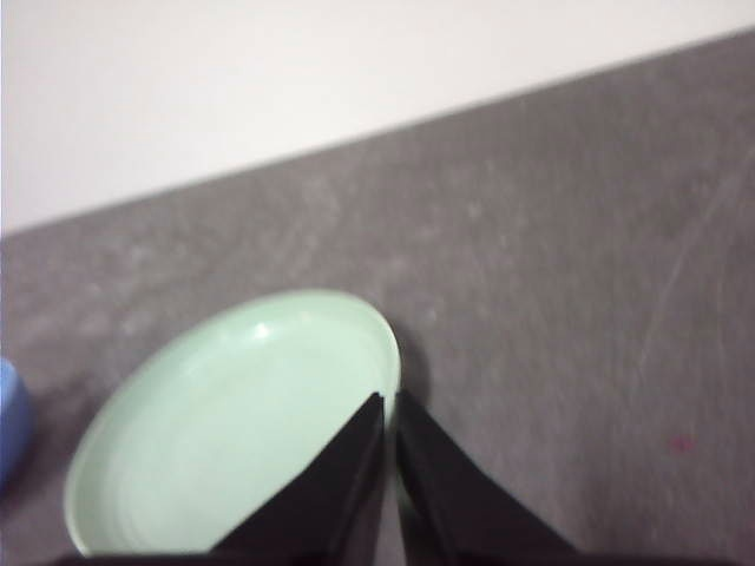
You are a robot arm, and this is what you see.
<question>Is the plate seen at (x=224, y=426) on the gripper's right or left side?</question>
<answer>Left.</answer>
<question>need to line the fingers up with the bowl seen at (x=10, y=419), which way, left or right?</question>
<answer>Left.</answer>
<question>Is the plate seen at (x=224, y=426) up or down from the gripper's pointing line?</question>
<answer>Down.</answer>
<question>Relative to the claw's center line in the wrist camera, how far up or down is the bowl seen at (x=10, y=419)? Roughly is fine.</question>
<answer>Down 5 inches.</answer>
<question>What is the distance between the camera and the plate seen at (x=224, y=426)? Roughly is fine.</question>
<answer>13 inches.</answer>
